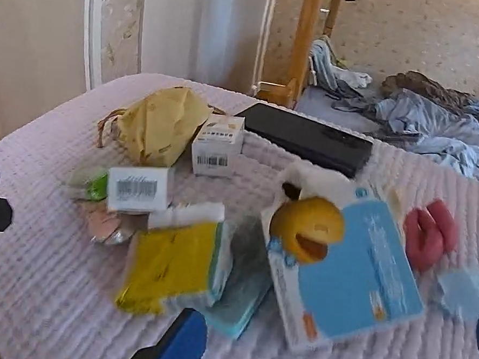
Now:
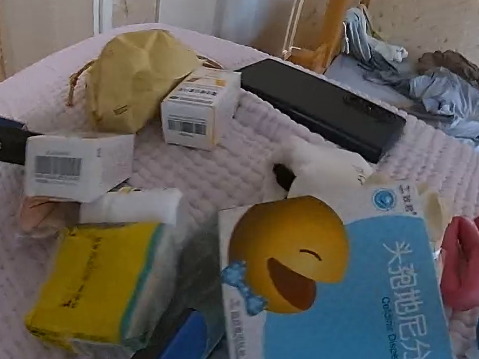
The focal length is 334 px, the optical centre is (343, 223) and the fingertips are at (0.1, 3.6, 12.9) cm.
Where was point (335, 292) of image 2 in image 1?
[338, 248]
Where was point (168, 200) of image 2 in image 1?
[217, 208]
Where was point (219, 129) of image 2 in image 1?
[234, 161]
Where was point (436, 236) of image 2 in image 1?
[397, 216]
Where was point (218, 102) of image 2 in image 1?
[234, 141]
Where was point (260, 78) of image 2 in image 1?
[255, 120]
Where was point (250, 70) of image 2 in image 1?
[247, 114]
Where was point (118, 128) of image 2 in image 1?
[158, 163]
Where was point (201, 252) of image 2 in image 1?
[244, 240]
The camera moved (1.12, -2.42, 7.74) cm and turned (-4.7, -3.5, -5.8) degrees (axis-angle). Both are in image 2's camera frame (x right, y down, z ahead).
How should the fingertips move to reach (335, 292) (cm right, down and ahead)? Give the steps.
Match in image 1: (338, 248)
Lens distortion: small
Without the rotation = (338, 248) rotated by (4.7, 3.5, 5.8) degrees = (357, 221)
Parallax in y = 221 - 292 = -71 px
Pixels from centre = 221 - 223 = -2 px
Depth = (focal length * move down - pixels from centre * move ahead) / parallax = (334 * (-2.42) - (-2) * 7.74) / (-71) = (-808.28 - (-15.48)) / (-71) = -792.8 / (-71) = 11.2 cm
Right of the camera = (x - centre x) * depth / focal length = (335 - 343) * 11.2 / 334 = -0.3 cm
Down from the camera = (y - centre y) * depth / focal length = (292 - 223) * 11.2 / 334 = 2.3 cm
Offset = (right, down, depth) - fingertips = (-0.3, 2.3, 11.2) - (0.1, 3.6, 12.9) = (-0.4, -1.3, -1.7) cm
Is that point where the fingertips would close? maybe
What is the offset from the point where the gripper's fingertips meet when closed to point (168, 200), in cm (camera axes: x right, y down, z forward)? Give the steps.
Match in image 1: (217, 208)
Lens distortion: too large to triangulate
Estimated depth ≈ 13.5 cm
Right of the camera ≈ -7.8 cm
Down from the camera ≈ -1.0 cm
Offset = (right, down, depth) - fingertips = (-7.8, -1.0, 13.5) - (0.1, 3.6, 12.9) = (-7.9, -4.6, 0.6) cm
Is that point where the fingertips would close? no
